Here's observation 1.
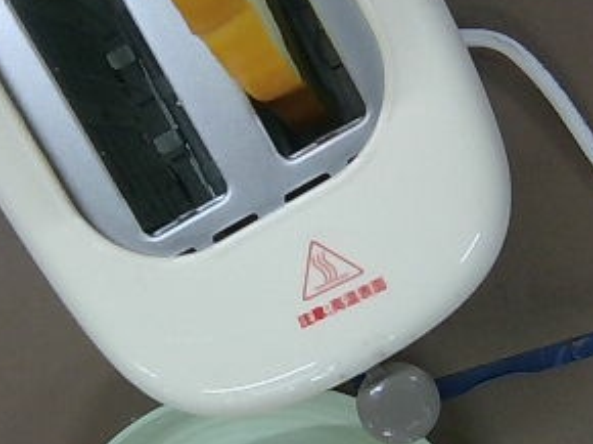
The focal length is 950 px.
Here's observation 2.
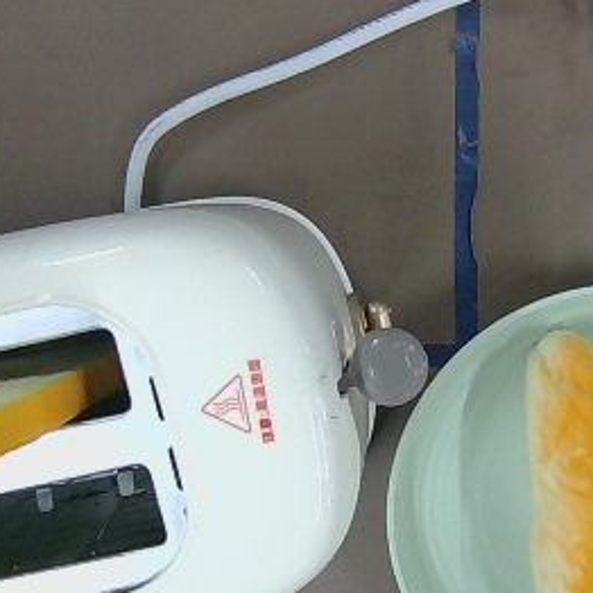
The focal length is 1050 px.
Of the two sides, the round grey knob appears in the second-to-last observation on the right.
